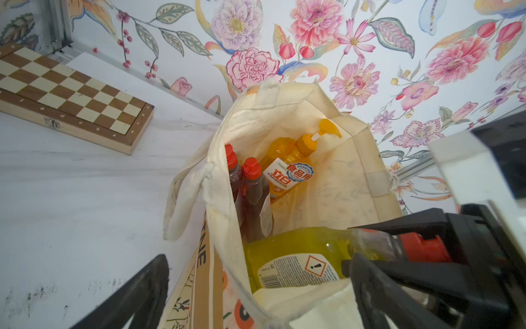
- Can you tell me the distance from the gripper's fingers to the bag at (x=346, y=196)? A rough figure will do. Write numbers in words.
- Twenty-six centimetres
